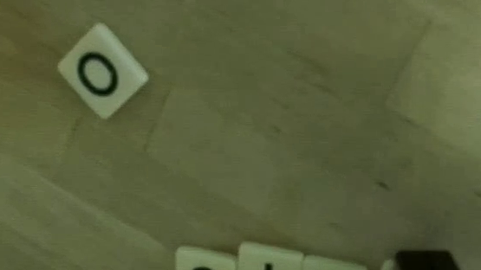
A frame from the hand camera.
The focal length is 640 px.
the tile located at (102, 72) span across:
0.7 in.
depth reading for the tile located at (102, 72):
6.6 in.
